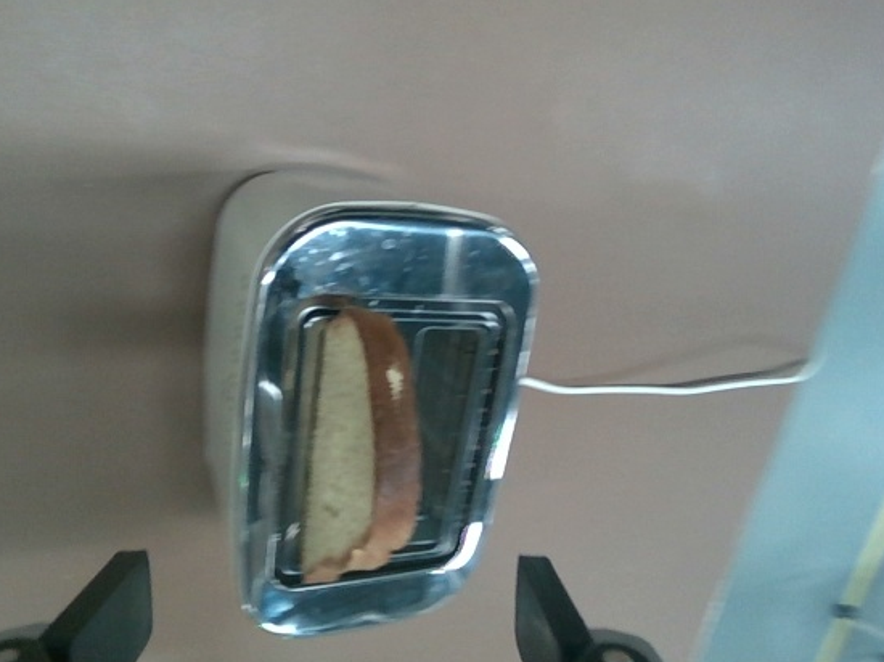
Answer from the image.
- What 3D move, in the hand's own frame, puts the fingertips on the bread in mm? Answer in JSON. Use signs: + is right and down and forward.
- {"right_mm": 5, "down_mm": -12, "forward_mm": 84}
